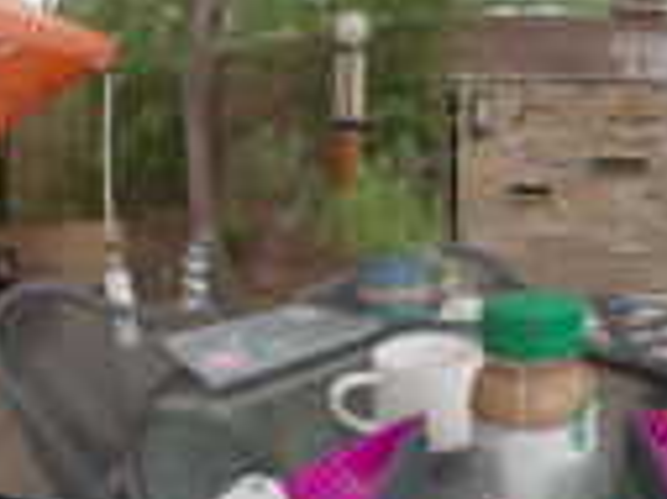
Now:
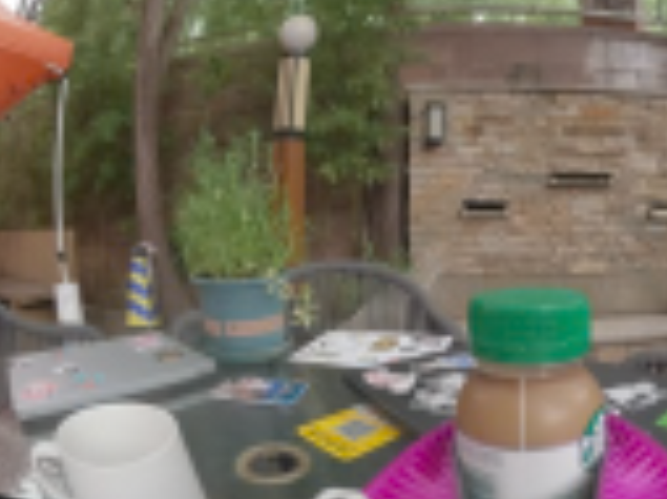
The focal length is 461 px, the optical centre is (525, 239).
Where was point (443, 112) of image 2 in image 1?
[490, 102]
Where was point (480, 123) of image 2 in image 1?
[525, 112]
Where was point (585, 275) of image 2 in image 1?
[626, 255]
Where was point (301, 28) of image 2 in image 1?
[355, 24]
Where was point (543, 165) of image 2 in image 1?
[585, 151]
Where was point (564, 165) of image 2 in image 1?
[604, 151]
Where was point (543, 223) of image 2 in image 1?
[586, 207]
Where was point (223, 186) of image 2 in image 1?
[379, 180]
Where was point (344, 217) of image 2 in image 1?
hidden
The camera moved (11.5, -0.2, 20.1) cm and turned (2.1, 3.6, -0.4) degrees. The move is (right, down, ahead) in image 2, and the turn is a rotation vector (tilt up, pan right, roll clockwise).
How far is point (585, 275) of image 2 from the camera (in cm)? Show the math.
In image 1: (626, 255)
Lens distortion: small
Without the rotation = (626, 255) rotated by (-2.1, -3.6, 0.4) degrees = (596, 272)
Parallax in x = 596 - 585 = 11 px
Pixels from centre = 596 - 525 = 71 px
Depth = (focal length * move right - pixels from centre * move ahead) / parallax = (461 * 11.5 - 71 * 20.1) / 11 = (5301.5 - 1427.1) / 11 = 3874.4 / 11 = 352.2 cm
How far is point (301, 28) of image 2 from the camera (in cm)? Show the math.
In image 1: (355, 24)
Lens distortion: too large to triangulate
Depth by eye ~ 223.4 cm
